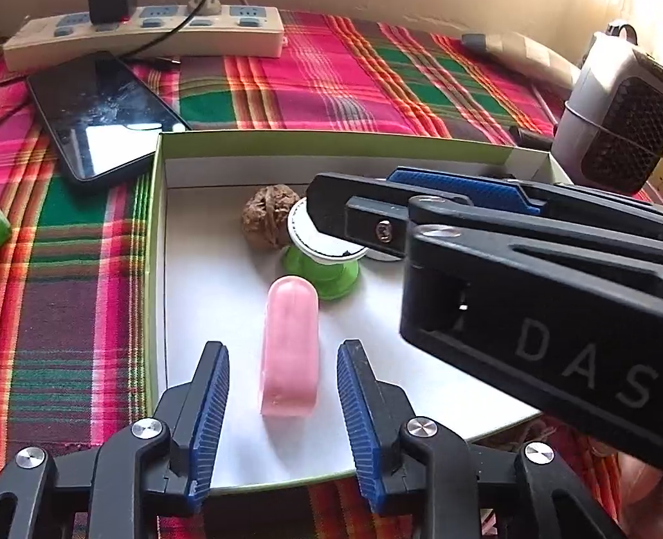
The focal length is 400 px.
measured depth of point x=485, y=96 ... 35.5 cm
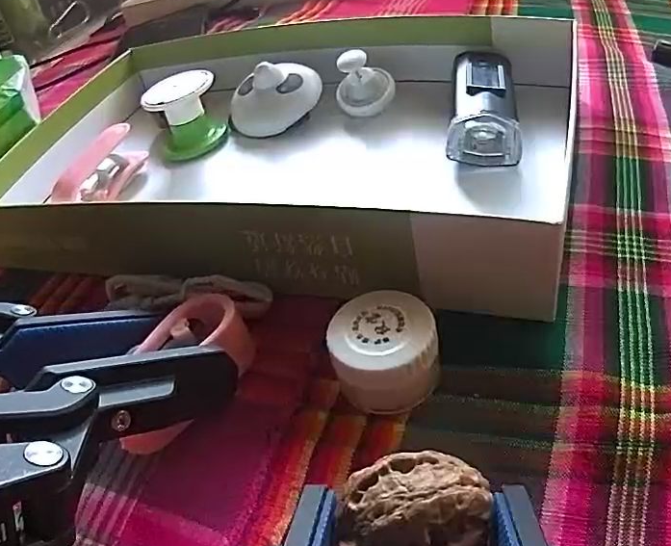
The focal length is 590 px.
measured depth of point x=458, y=481 ... 10.6 cm
